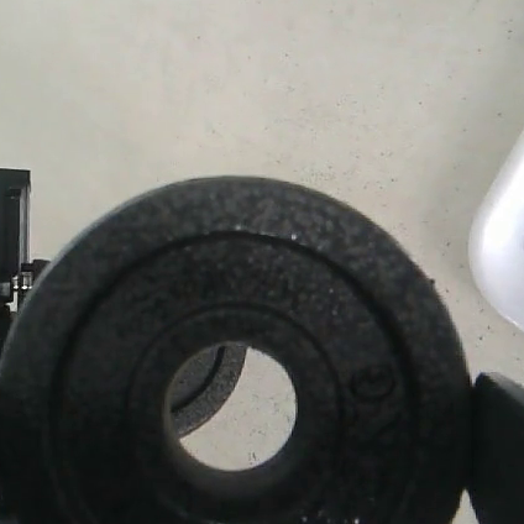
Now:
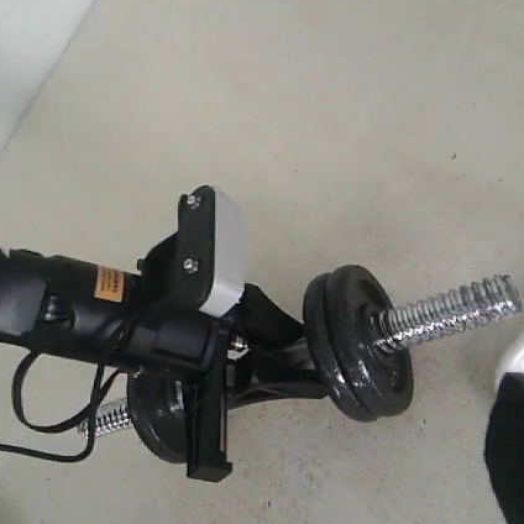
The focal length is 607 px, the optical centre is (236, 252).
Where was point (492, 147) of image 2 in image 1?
out of view
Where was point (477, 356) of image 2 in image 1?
[450, 228]
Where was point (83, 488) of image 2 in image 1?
hidden
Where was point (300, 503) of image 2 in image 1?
hidden
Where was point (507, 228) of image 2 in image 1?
[457, 30]
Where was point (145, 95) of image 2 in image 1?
[45, 4]
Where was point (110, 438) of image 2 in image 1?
hidden
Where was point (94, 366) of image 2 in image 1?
hidden
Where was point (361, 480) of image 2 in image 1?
hidden
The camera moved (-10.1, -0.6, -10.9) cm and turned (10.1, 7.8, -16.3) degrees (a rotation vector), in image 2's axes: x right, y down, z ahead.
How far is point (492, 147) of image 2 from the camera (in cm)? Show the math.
Match in image 1: out of view, so can't triangulate
Depth by eye: about 42.6 cm
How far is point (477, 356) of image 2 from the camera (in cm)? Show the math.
Match in image 1: (450, 228)
Lens distortion: small
Without the rotation = (450, 228) rotated by (-10.1, -7.8, 16.3) degrees = (348, 382)
Disparity in x = 348 - 477 = -129 px
Pixels from centre = 348 - 236 = 112 px
Depth = (focal length * move right - pixels from centre * move ahead) / disparity = (607 * (-10.1) - 112 * (-10.9)) / (-129) = (-6130.7 - (-1220.8)) / (-129) = -4909.9 / (-129) = 38.1 cm
